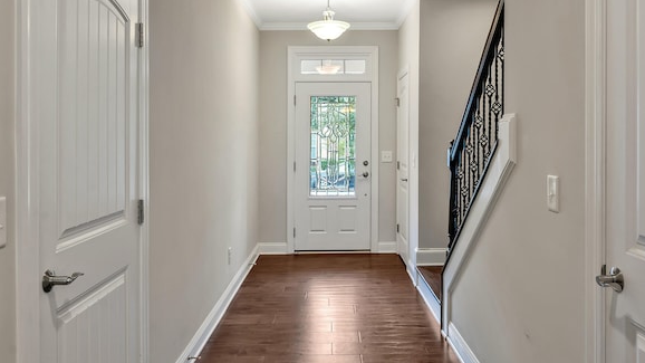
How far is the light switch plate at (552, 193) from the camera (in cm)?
162.6
